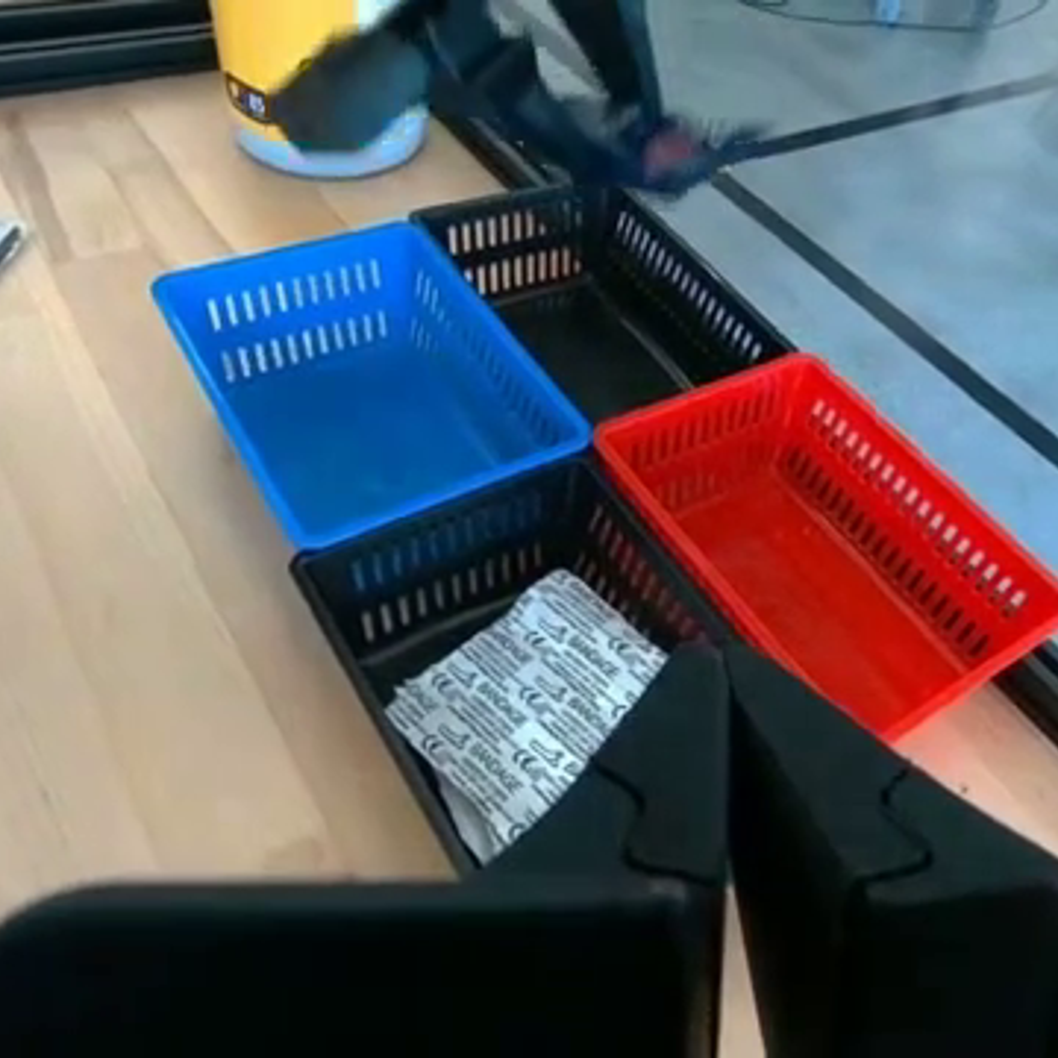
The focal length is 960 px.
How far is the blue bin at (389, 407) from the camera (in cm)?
41.3
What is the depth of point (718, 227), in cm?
210.5
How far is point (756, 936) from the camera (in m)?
0.09
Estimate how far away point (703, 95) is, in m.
2.52
